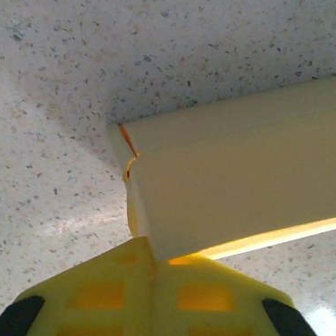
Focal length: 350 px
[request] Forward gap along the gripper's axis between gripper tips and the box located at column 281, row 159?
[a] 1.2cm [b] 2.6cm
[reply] [b] 2.6cm
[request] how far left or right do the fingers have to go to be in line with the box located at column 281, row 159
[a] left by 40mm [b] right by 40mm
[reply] [b] right by 40mm
